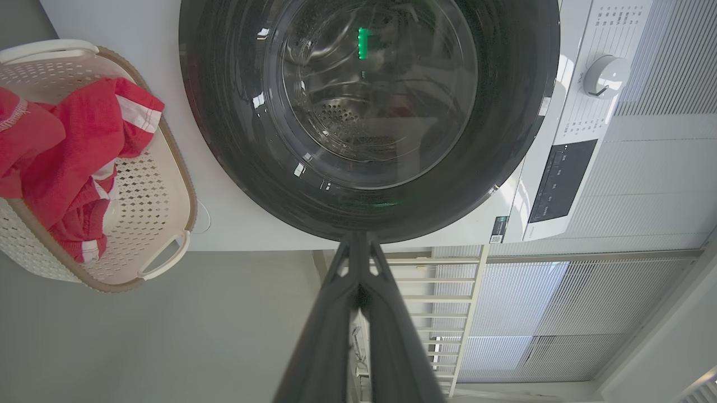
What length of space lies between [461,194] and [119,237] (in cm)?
58.7

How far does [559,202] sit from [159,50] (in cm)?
71.5

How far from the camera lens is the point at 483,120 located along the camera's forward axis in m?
0.382

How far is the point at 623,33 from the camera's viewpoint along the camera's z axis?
1.134ft

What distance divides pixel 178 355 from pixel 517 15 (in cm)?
88.0

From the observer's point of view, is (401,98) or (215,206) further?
(215,206)

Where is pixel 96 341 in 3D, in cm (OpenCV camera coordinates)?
(-45.2, 21.5, 43.3)

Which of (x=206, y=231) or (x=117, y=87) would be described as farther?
(x=206, y=231)

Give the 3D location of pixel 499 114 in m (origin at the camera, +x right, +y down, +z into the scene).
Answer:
(0.189, -0.138, 0.367)

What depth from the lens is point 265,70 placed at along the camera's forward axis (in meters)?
0.393

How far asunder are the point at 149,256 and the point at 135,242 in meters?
0.056

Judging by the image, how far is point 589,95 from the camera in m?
0.393

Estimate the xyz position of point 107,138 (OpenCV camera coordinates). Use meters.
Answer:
(-0.342, -0.103, 0.346)

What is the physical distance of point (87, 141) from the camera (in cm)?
32.7

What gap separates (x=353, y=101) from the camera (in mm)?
422

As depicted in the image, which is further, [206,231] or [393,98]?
[206,231]

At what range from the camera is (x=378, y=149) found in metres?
0.452

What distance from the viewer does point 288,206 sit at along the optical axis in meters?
0.460

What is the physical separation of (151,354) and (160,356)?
2.6cm

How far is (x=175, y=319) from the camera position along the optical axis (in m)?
0.616

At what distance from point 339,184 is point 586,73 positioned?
0.403 m
